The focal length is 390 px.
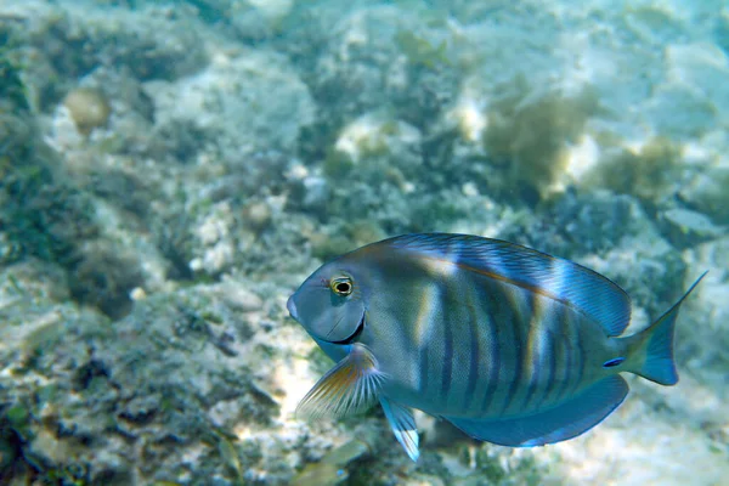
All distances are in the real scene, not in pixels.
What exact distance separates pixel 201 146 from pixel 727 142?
7.91 meters

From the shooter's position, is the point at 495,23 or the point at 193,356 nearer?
the point at 193,356

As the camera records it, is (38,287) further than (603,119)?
No

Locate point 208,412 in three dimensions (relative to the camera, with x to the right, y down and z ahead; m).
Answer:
(-0.87, 0.94, 2.17)

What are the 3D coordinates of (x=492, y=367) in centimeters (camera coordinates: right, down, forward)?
(39, 38, 118)

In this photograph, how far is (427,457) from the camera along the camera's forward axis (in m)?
2.32

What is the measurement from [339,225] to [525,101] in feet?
10.8

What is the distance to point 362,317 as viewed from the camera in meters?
1.21

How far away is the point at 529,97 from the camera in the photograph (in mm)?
5406

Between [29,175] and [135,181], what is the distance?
1.15 meters

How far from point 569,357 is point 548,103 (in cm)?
498

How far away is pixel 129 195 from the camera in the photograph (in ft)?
15.9

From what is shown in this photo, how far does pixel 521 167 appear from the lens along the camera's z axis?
494 cm

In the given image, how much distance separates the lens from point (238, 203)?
427cm

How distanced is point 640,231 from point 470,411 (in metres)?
4.52

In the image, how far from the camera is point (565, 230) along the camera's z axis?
439 centimetres

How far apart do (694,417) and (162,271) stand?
17.4 feet

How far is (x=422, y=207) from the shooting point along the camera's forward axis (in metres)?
4.39

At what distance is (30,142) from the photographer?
441 cm

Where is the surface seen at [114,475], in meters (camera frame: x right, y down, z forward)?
(-1.21, 1.13, 1.90)

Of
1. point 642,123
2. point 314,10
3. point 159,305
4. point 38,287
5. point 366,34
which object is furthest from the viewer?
point 314,10

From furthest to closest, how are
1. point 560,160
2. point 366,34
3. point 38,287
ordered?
point 366,34, point 560,160, point 38,287

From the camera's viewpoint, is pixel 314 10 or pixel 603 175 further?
pixel 314 10
